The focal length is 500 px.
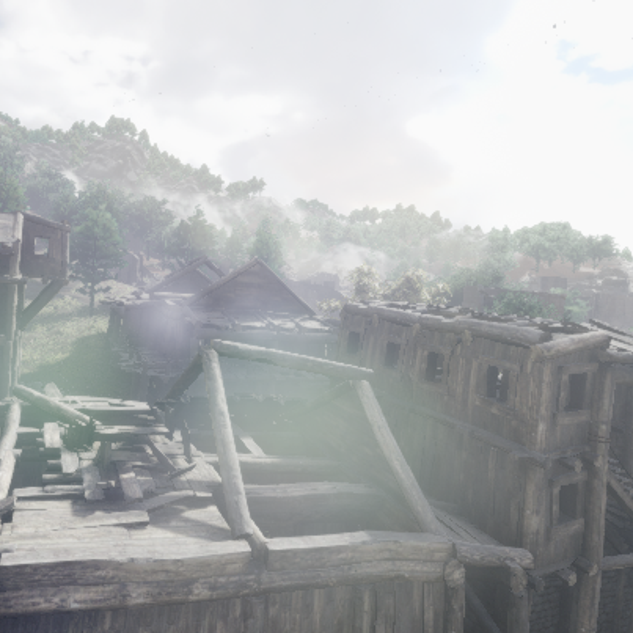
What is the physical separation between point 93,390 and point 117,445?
16.3 metres

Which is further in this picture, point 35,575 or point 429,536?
point 429,536

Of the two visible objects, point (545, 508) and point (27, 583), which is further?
point (545, 508)

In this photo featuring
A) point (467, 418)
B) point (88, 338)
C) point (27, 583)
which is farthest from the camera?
point (88, 338)

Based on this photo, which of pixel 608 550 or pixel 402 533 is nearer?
pixel 402 533

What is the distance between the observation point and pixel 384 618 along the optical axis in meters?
11.2

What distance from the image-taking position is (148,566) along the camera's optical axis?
8781mm

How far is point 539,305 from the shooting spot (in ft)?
117

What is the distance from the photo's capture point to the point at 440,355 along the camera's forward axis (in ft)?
85.1

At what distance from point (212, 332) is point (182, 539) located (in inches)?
642

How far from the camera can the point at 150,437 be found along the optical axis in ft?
46.9

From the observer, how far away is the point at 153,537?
378 inches

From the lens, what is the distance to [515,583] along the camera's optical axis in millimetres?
13074

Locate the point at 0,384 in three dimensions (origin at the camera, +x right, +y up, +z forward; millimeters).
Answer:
(-14132, -3066, 20942)

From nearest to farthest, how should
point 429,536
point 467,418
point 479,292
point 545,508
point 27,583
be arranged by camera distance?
point 27,583 < point 429,536 < point 545,508 < point 467,418 < point 479,292

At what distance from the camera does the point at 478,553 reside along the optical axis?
478 inches

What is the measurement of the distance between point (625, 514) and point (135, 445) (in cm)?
1473

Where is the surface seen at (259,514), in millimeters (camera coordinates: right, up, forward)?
(-1438, -4723, 12379)

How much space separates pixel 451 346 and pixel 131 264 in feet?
199

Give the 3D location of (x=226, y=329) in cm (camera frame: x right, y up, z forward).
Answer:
(-484, -65, 2629)

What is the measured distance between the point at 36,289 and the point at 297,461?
4259cm

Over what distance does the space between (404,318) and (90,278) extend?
3190 centimetres

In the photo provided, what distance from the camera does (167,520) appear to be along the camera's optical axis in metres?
10.3
